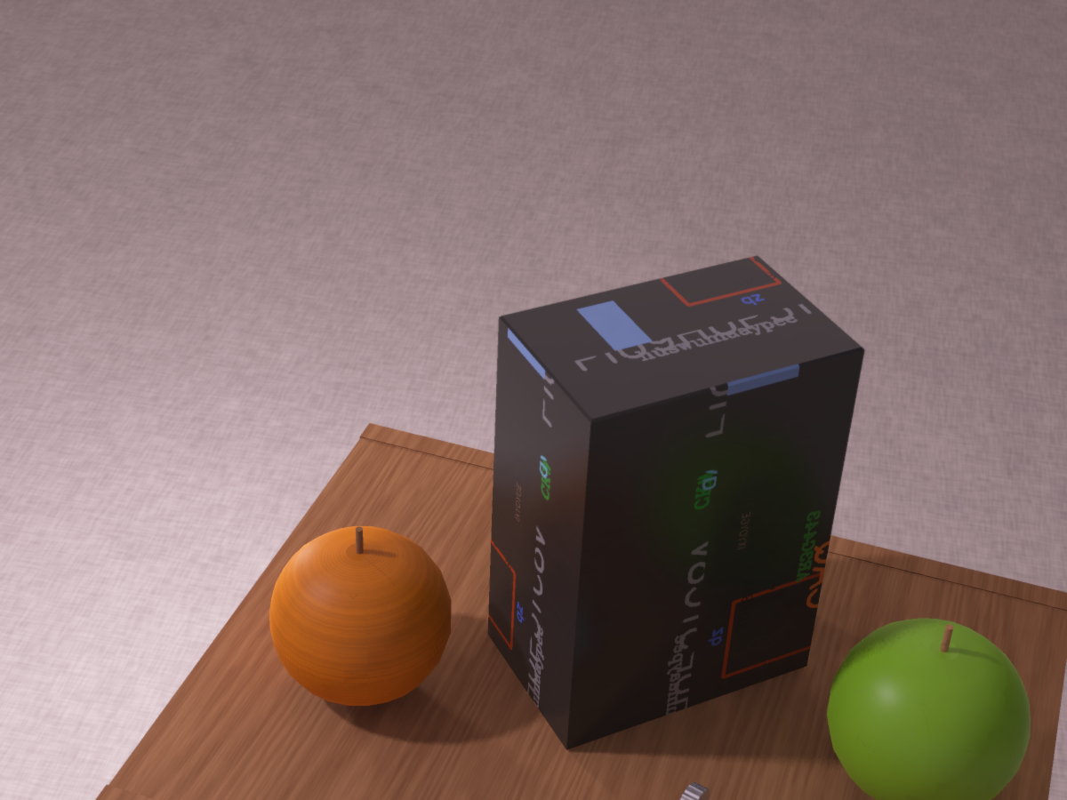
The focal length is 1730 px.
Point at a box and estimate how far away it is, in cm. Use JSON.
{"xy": [664, 492], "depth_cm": 55.2}
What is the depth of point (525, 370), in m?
0.555
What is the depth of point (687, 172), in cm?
203.9
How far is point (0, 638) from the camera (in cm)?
135.7
